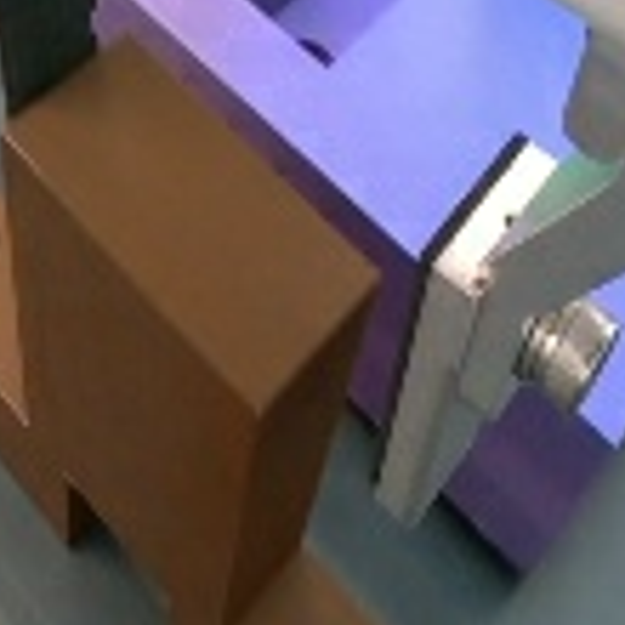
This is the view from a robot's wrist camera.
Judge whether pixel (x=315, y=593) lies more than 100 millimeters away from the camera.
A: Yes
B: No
A
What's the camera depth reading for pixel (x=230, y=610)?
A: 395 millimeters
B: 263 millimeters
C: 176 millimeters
C
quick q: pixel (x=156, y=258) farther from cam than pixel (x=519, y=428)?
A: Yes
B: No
B
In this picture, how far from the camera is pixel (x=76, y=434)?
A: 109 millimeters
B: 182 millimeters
B
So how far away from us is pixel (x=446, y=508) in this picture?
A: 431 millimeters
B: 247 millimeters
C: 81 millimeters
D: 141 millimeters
B
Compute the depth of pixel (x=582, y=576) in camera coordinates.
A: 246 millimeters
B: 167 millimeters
A
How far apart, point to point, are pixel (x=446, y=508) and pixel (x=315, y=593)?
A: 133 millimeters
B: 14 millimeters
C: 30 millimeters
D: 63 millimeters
D
